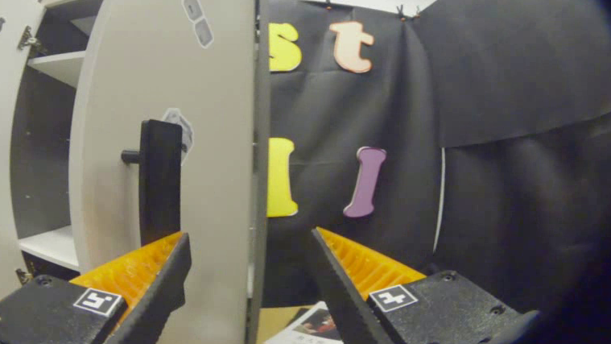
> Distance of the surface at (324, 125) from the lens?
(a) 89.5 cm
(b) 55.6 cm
a
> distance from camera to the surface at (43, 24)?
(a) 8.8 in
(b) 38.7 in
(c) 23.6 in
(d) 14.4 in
a
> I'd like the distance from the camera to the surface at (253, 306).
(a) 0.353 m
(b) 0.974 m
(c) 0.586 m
a
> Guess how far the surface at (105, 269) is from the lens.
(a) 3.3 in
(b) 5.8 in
a
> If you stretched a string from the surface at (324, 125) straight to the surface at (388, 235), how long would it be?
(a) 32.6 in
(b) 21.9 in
b
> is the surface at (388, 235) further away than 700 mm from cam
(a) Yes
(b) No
a
